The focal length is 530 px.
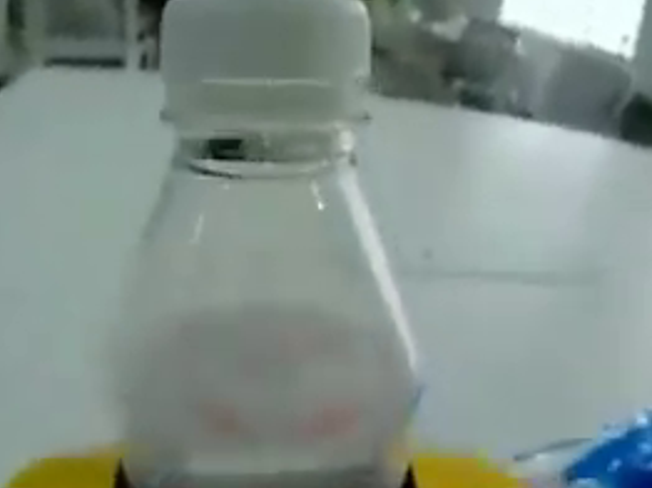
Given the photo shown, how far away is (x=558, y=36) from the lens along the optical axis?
11.293 ft

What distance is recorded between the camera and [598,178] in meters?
0.765

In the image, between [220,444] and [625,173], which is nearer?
[220,444]

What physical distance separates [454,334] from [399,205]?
197 mm

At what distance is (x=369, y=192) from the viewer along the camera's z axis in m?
0.527

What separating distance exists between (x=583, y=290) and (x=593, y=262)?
7.0 cm

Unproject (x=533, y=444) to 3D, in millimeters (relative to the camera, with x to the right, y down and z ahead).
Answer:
(115, 108, 258)

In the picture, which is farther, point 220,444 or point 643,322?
point 643,322

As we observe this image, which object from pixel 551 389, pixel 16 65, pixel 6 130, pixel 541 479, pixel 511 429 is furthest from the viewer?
pixel 16 65

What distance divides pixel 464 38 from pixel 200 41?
3.016 metres

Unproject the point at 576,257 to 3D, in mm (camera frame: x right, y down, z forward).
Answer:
(247, 15, 480)

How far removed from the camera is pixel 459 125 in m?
0.868

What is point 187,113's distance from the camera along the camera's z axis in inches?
2.64

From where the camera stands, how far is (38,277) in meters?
0.305

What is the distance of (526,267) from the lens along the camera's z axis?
0.442 meters

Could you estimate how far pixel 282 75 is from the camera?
0.064 metres

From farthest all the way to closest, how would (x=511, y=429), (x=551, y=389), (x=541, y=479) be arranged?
(x=551, y=389)
(x=511, y=429)
(x=541, y=479)

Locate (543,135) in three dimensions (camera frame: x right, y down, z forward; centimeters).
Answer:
(42.7, -20.4, 95.3)

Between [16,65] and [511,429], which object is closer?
[511,429]

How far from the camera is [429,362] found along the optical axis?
30.9 cm

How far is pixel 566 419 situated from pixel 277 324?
27.5 cm

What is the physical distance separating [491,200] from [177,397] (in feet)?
1.801

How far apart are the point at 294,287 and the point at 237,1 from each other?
3.8 cm
